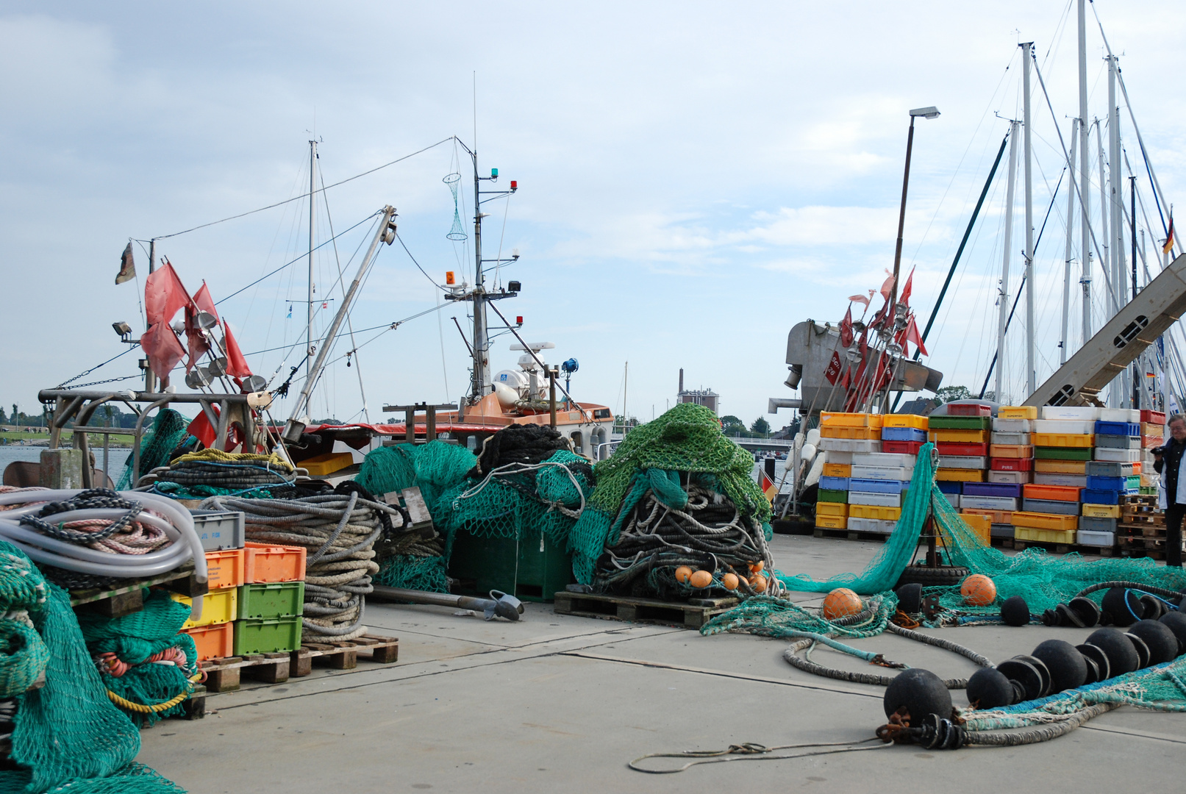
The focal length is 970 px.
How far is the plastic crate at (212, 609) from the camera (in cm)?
552.3
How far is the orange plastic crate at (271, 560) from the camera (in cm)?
584.4
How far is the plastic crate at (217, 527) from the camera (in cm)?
562.9
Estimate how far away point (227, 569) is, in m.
5.535
